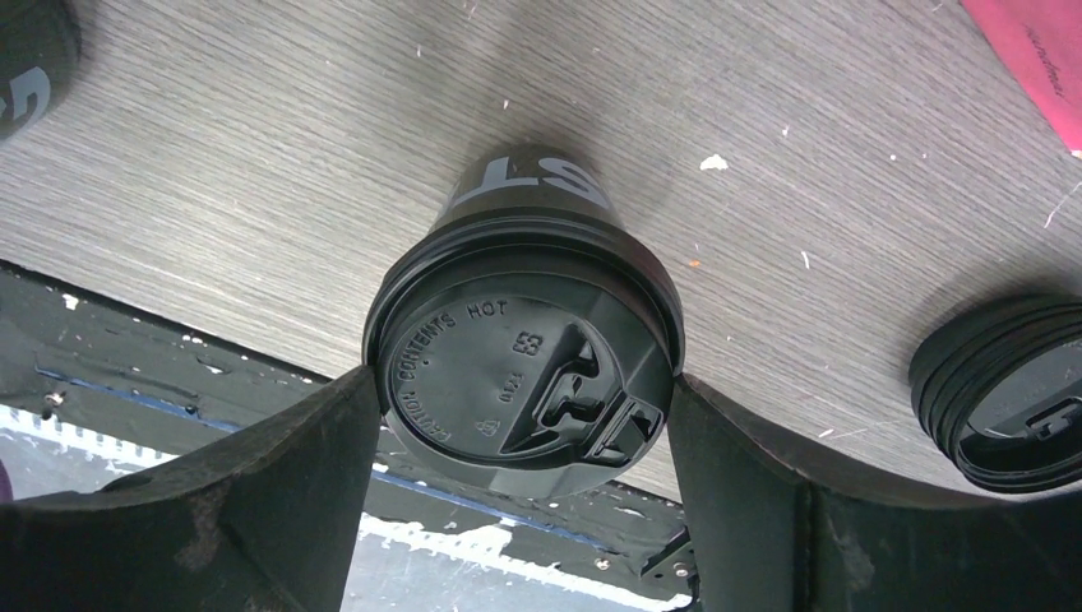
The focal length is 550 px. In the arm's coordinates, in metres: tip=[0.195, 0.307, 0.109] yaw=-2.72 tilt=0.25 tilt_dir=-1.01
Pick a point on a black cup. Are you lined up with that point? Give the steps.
Black cup: pixel (523, 330)
Going straight down, the gripper lands at: (523, 379)
Gap right in the picture ~ 0.001 m
Gap up in the picture ~ 0.022 m
Picture right, in the arm's axes = (cos(yaw), sin(yaw)) = (cos(-2.72), sin(-2.72)) = (-0.912, -0.409)
Picture up, in the arm's axes = (-sin(yaw), cos(yaw)) = (0.409, -0.912)
Move = gap right * picture right + gap up * picture up = 0.001 * (-0.912, -0.409) + 0.022 * (0.409, -0.912) = (0.008, -0.020) m
Target = tip + move = (0.195, 0.307) + (0.008, -0.020) = (0.203, 0.287) m
Length of the move = sqrt(0.008**2 + (-0.020)**2) = 0.022 m
Lined up (within 0.02 m)? 0.022 >= 0.02, so no
